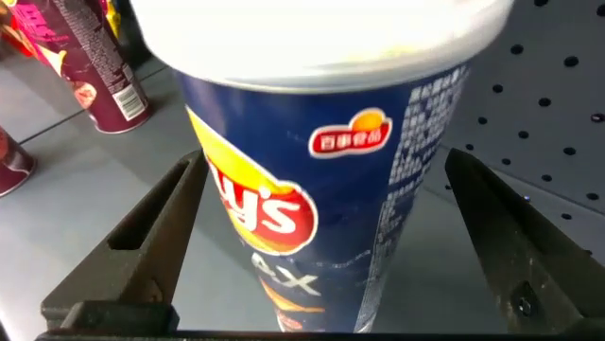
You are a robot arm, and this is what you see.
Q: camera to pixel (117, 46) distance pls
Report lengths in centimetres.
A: 31.3 cm.
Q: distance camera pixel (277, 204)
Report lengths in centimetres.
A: 6.6 cm.
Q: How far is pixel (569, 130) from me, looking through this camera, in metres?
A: 0.187 m.
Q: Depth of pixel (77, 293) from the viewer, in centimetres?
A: 6.6 cm.
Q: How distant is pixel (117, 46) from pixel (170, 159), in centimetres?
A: 12.5 cm.
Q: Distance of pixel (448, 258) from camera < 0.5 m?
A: Yes.
